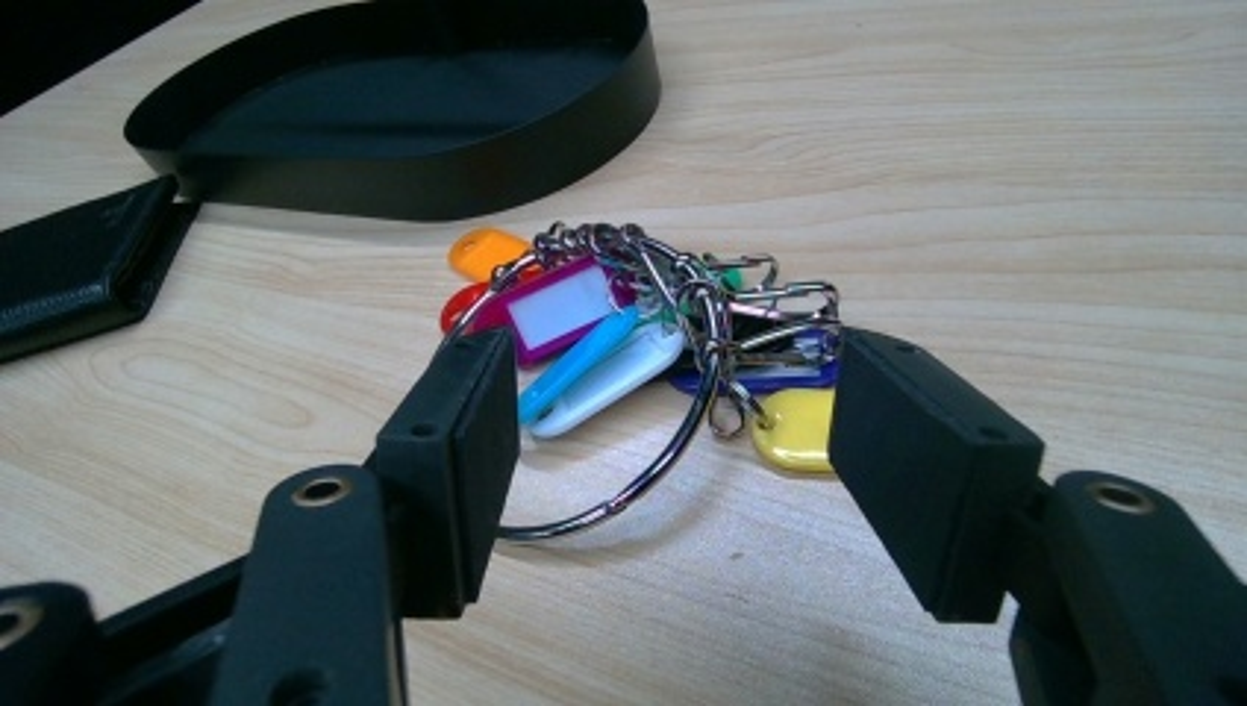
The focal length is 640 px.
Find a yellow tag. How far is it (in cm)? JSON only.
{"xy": [789, 445], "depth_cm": 14.7}
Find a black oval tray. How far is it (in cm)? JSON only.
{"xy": [419, 110], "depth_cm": 32.3}
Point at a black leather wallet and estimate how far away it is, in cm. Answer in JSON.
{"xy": [89, 257], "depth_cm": 26.2}
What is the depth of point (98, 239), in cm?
27.1
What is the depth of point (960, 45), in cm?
25.6
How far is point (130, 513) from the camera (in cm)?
18.5
